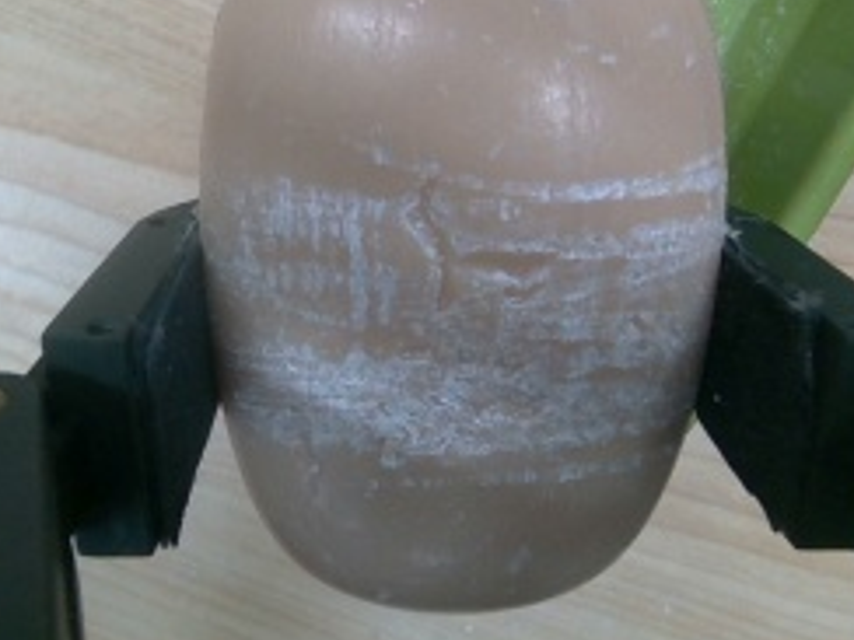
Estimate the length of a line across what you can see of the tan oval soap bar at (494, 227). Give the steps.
True span: about 5.4 cm
Edges: (204, 227), (722, 227)
Span in pixels = 722 - 204 = 518 px
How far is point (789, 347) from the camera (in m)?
0.073
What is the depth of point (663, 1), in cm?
7.0
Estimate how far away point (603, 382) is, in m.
0.076
